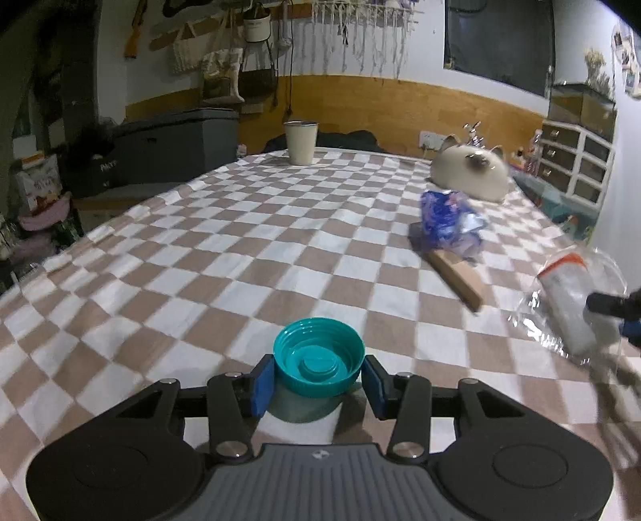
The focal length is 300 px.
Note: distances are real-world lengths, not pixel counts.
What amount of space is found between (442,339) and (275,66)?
168.5 centimetres

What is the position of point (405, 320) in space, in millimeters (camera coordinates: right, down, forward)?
(63, 20, 217)

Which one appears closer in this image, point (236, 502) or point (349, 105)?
point (236, 502)

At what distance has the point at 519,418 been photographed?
64 millimetres

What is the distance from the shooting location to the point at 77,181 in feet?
4.33

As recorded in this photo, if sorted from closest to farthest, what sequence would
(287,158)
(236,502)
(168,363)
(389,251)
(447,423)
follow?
(236,502) → (447,423) → (168,363) → (389,251) → (287,158)

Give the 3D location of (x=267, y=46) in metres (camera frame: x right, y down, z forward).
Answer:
(-0.285, -1.340, 1.198)

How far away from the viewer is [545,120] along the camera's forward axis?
0.87 meters

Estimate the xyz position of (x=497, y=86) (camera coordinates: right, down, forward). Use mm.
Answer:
(913, -1065, 1062)

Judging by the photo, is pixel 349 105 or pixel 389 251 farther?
pixel 349 105

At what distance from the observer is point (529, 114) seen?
42.37 inches

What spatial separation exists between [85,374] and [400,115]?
1596 mm

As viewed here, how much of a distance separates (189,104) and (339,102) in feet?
3.10

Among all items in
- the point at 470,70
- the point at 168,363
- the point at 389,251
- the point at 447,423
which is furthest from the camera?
the point at 470,70

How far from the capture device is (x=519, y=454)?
5.0 centimetres

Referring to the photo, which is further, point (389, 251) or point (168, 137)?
point (168, 137)

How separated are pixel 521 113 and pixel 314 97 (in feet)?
3.68

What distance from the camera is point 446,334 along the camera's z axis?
20.4 centimetres

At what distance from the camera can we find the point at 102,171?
1310 millimetres

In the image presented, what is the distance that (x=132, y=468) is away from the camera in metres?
0.05

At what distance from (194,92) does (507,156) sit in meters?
1.85

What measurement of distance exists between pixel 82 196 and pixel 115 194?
0.36 metres

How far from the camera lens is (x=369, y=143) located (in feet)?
4.30
